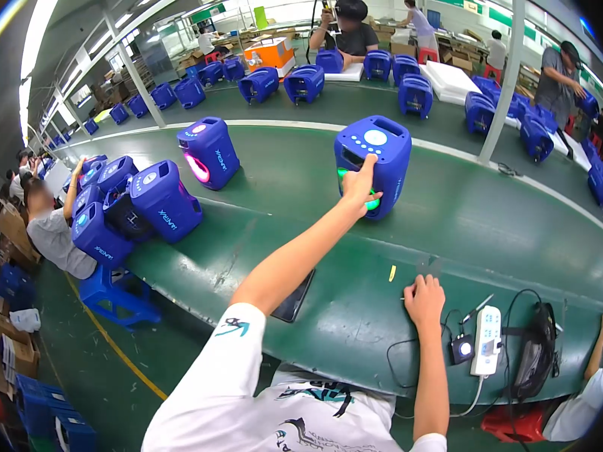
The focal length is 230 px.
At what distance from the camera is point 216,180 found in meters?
0.837

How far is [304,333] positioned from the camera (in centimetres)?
53.2

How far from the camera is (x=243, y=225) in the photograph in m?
0.756

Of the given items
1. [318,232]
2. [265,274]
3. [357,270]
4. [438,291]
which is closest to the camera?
[265,274]

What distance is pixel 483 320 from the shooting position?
426 millimetres

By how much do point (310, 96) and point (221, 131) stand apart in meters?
0.630

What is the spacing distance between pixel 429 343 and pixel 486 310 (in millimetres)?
222

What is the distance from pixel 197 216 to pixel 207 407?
2.278 feet

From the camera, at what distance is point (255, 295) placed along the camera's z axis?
1.165 feet

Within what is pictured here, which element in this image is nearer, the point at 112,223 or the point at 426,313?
the point at 426,313

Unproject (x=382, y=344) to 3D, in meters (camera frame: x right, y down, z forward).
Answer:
(0.197, 0.284, 0.480)

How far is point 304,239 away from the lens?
0.410m

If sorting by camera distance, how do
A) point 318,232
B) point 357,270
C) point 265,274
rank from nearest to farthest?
point 265,274, point 318,232, point 357,270

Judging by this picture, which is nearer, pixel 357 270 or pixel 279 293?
pixel 279 293

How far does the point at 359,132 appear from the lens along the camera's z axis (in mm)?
514

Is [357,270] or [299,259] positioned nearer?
[299,259]

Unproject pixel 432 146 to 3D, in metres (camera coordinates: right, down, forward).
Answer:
(0.566, -0.344, 0.841)

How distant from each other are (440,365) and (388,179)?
0.445 m

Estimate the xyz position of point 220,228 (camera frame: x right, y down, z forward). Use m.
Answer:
(-0.279, 0.007, 0.764)

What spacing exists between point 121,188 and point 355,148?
0.841m

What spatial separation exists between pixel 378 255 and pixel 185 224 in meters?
0.633

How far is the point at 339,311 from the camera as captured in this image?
0.554 m

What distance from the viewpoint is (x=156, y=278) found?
69.2 centimetres
